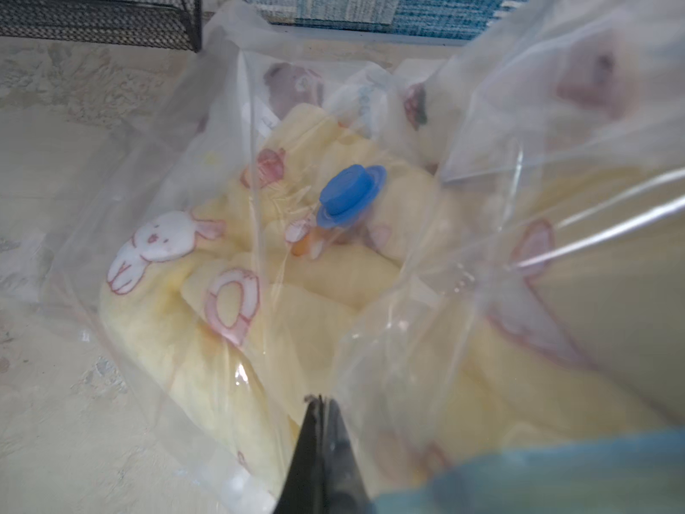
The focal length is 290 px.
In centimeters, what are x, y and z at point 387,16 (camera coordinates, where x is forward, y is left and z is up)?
(38.7, -6.1, 30.6)

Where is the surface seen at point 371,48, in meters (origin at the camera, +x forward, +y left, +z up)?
(0.383, -0.039, 0.262)

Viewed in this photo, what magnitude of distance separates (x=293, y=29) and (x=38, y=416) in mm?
484

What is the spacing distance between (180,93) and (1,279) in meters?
0.248

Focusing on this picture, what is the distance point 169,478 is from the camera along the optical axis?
0.267m

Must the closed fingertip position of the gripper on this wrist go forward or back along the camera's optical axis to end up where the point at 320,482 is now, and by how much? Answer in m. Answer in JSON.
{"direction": "back", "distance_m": 0.032}

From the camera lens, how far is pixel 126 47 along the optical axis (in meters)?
0.316

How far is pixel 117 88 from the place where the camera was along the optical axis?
1.012 feet

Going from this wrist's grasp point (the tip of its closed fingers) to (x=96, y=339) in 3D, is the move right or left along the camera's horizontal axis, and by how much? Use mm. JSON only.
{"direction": "left", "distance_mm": 235}

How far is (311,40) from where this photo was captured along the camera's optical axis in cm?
37.0

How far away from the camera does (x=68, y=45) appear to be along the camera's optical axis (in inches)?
12.02

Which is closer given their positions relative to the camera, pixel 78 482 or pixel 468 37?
pixel 78 482

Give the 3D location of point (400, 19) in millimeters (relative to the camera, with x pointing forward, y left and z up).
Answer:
(391, -78, 305)

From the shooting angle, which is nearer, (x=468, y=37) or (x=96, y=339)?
(x=96, y=339)

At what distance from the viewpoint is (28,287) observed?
26.4cm

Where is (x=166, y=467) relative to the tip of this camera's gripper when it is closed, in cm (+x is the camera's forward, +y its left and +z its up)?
(17.2, 16.3, -13.8)

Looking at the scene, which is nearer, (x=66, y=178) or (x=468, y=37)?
(x=66, y=178)

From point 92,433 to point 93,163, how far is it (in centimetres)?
25.1

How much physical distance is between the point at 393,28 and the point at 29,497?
62.9 centimetres

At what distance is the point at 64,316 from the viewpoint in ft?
0.876

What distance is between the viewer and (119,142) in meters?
0.301

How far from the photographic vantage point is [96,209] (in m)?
0.286

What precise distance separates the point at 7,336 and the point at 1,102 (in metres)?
0.228

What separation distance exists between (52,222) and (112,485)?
24.4cm

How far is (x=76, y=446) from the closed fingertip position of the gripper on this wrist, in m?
0.312
